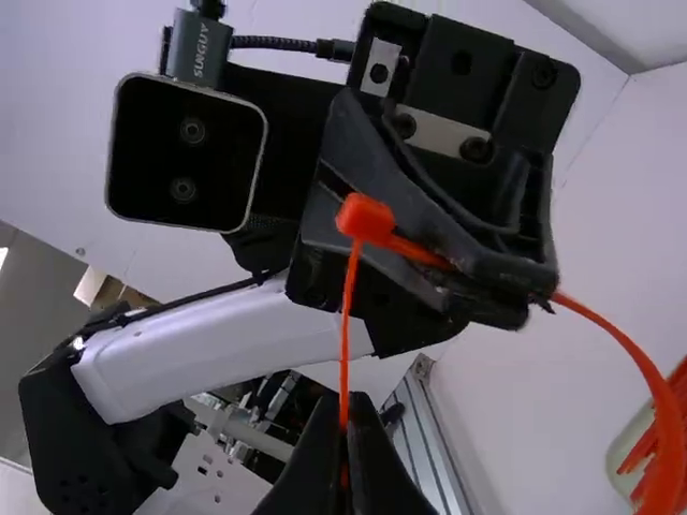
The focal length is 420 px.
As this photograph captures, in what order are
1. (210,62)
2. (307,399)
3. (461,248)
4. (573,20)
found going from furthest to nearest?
(307,399) > (573,20) > (210,62) > (461,248)

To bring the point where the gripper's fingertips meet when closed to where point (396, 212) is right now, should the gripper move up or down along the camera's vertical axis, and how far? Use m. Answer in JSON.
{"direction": "up", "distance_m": 0.045}

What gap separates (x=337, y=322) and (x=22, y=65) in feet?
2.414

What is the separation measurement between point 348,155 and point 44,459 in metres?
0.282

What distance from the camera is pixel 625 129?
0.647m

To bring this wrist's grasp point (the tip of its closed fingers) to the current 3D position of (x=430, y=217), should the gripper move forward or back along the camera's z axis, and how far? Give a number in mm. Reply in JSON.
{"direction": "back", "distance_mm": 17}

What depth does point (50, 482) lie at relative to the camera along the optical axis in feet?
0.866

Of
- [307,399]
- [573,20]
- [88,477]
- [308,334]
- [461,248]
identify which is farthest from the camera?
[307,399]

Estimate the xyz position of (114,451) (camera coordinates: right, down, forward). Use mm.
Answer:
(-145, 119, 262)

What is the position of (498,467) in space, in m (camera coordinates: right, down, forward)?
(0.193, 0.257, 0.524)

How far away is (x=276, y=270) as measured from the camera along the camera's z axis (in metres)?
0.246

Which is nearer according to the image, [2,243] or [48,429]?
[48,429]

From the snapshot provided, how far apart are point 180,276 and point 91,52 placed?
38.3 centimetres

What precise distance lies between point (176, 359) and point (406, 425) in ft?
1.806

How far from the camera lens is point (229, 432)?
1.075m

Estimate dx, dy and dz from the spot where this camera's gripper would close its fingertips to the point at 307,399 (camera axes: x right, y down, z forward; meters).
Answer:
(-0.158, 0.543, 1.675)

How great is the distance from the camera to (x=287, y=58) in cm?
66.8

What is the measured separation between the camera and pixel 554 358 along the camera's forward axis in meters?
0.535

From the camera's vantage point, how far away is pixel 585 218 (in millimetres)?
621

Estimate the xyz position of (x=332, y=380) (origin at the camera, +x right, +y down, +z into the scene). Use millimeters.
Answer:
(-25, 229, 817)

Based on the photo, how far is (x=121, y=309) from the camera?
30.3 cm

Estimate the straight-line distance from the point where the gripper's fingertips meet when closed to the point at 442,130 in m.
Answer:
0.083

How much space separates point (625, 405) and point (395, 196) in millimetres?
450

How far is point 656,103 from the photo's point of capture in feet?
2.002

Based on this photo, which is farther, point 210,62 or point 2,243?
point 2,243

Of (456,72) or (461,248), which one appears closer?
(461,248)

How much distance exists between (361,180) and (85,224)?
2.509 ft
